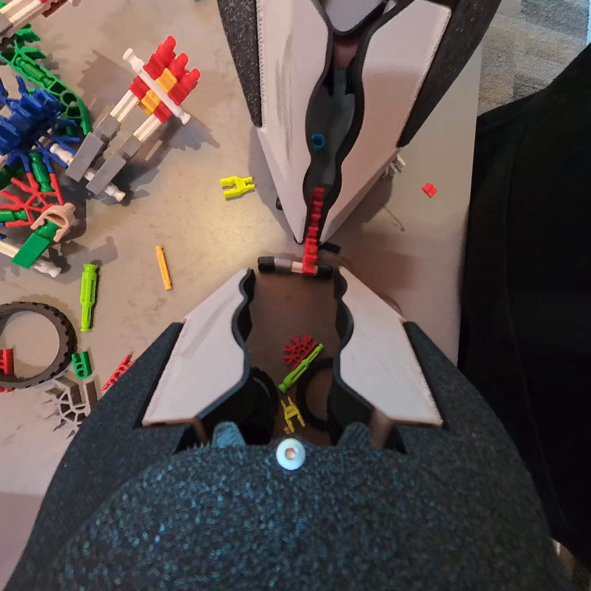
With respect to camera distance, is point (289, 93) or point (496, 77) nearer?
point (289, 93)

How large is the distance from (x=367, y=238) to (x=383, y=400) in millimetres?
122

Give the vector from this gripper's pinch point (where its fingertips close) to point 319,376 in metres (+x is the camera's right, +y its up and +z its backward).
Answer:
(0.015, -0.067, -0.006)

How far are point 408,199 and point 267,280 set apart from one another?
0.367 ft

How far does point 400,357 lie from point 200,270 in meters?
0.121

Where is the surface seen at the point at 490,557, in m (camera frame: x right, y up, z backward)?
(0.030, -0.041, -0.039)

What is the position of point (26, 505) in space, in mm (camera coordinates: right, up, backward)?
(-144, -113, -133)

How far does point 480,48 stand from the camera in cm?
18.2

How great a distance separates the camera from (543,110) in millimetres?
146

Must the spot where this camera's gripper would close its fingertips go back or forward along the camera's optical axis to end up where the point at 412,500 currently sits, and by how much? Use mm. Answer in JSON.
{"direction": "back", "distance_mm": 107}

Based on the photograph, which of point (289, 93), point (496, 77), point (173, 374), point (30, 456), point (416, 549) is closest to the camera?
point (416, 549)

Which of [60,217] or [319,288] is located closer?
[60,217]

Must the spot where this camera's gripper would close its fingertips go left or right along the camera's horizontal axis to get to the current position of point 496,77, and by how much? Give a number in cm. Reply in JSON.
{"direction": "right", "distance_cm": 106.7}

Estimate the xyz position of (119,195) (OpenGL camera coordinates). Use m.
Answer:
(-0.099, 0.056, -0.139)

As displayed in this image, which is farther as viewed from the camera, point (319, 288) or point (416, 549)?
point (319, 288)

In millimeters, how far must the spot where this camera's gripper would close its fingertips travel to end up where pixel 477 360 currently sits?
129

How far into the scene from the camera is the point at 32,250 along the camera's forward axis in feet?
0.370

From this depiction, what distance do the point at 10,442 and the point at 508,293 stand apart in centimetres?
28.6

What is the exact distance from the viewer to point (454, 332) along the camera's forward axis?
0.172 meters

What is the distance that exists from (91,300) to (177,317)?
4.6 centimetres

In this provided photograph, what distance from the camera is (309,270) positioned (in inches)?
5.69

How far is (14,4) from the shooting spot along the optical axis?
100 mm

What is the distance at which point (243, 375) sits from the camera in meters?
0.072

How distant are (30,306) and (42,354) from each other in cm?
2.8

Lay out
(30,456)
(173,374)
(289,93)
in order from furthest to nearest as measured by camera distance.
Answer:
1. (30,456)
2. (289,93)
3. (173,374)

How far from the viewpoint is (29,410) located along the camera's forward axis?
0.135 meters

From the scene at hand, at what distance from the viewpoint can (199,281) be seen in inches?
5.91
